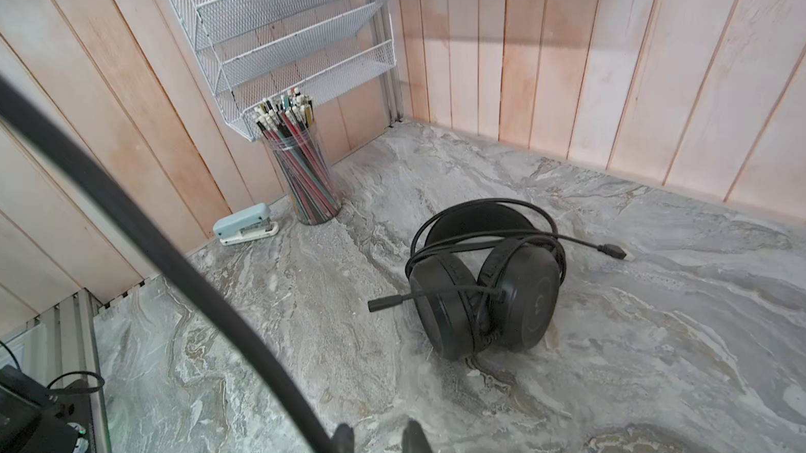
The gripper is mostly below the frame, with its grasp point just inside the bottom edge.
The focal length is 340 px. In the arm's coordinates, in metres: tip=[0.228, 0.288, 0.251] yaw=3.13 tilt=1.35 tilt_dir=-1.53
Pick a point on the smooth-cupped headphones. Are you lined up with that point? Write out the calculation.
Smooth-cupped headphones: pixel (497, 307)
Going straight down, the gripper lands: below the picture
Gap right in the picture ≈ 0.078 m
Gap up in the picture ≈ 0.159 m
Picture right, in the arm's axes = (cos(yaw), sin(yaw)) = (cos(3.13), sin(3.13)) = (-1.000, 0.012)
Picture up, in the arm's axes = (-sin(yaw), cos(yaw)) = (-0.012, -1.000)
Move = gap right * picture right + gap up * picture up = 0.078 * (-1.000, 0.012) + 0.159 * (-0.012, -1.000) = (-0.080, -0.158) m
Target = tip + move = (0.228, 0.288) + (-0.080, -0.158) = (0.148, 0.130) m
Distance to move = sqrt((-0.080)^2 + (-0.158)^2) = 0.177 m
Lined up (within 0.02 m)? 0.177 >= 0.02, so no
